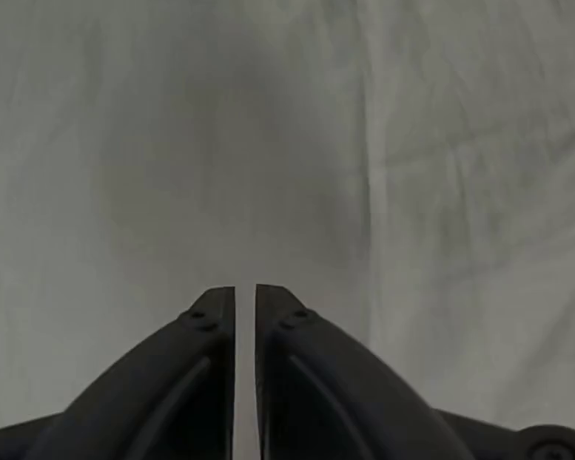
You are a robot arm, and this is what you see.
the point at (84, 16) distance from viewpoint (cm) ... 21.2
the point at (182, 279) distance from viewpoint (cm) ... 18.1
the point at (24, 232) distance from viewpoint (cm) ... 21.3
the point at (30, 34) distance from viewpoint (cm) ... 22.7
